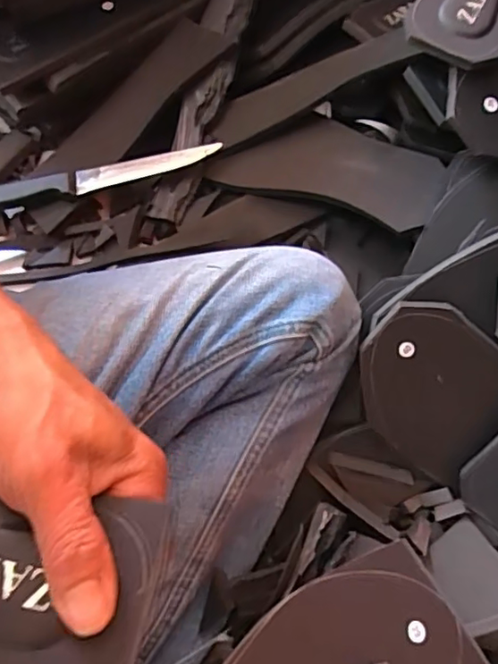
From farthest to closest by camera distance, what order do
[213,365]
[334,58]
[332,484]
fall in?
[334,58] > [332,484] > [213,365]

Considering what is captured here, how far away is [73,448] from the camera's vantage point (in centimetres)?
23.1

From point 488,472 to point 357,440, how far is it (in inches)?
3.66

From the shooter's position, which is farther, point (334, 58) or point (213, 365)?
point (334, 58)

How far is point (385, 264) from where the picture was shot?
0.505 meters

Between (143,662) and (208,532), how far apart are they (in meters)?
0.093

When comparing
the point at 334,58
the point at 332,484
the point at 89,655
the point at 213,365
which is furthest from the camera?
the point at 334,58

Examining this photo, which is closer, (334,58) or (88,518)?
(88,518)

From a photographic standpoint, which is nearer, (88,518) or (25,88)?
(88,518)

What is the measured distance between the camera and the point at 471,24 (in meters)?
0.390

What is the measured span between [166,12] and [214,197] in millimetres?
183

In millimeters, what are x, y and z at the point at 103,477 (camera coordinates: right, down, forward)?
(-59, 59, 240)

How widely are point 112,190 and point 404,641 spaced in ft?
1.446

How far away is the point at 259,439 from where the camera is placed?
0.381 meters

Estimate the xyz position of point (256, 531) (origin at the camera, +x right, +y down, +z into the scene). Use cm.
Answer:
(0.6, 13.9, 41.4)

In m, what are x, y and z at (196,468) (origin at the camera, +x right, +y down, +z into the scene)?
(-0.034, 0.088, 0.379)

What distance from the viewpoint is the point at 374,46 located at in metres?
0.482

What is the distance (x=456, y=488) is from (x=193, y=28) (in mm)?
465

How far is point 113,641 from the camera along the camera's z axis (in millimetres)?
220

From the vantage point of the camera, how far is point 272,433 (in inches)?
15.10

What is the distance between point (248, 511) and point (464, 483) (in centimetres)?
15.3

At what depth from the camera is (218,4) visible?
527 millimetres

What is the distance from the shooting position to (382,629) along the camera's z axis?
0.343 m
